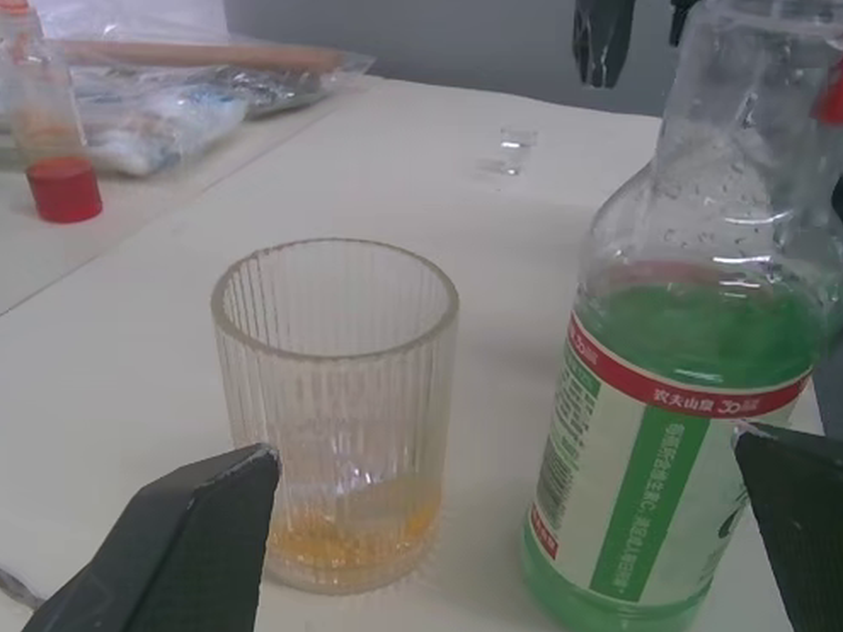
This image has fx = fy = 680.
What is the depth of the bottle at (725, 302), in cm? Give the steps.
Physical size ≈ 6.0 cm
Edges: (583, 263), (834, 332)
Size in the image = √((834 - 583)² + (332 - 263)²) = 260 px
Depth = focal length · physical size / size in the image = 680 · 6.0 / 260 = 15.7 cm
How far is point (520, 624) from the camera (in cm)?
20.8
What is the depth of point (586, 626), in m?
0.201
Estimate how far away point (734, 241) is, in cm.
14.5
